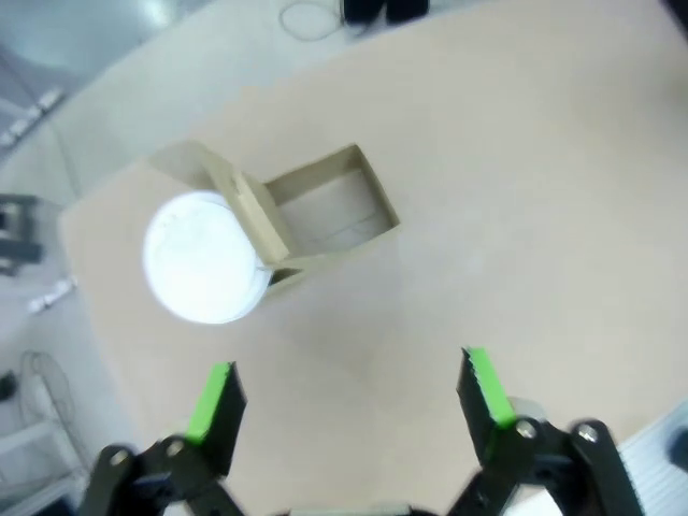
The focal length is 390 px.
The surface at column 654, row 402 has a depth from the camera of 15 inches.
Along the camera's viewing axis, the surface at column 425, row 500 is 16 inches out.
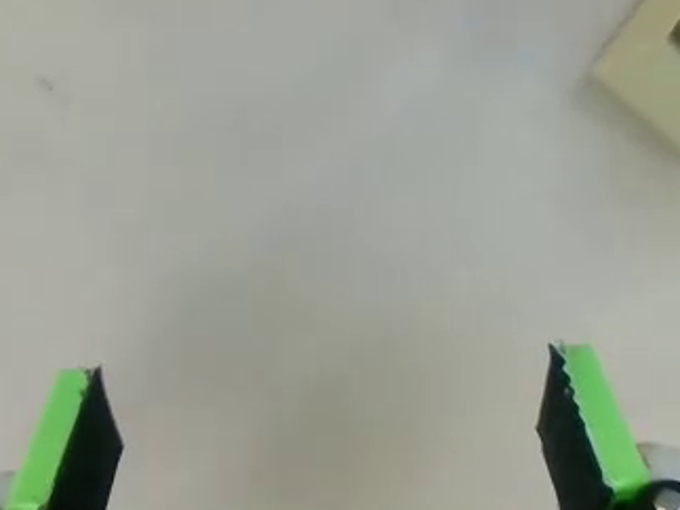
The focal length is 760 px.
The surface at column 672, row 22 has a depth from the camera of 11 inches.
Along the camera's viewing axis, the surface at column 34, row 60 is 14 inches out.
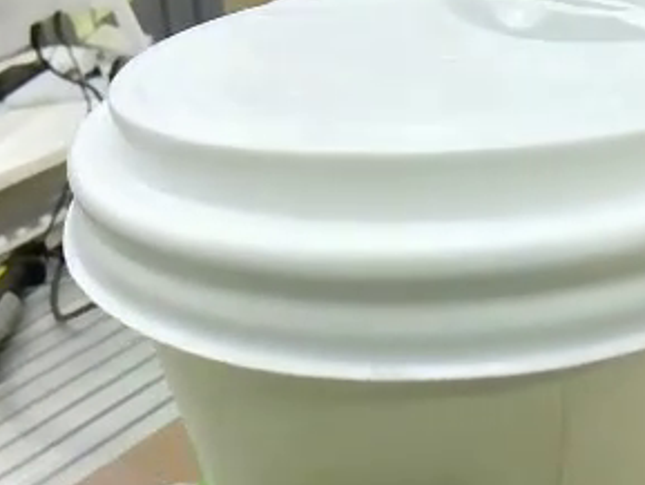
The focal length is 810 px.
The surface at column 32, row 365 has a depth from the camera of 26 inches.
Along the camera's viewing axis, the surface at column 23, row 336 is 28 inches out.
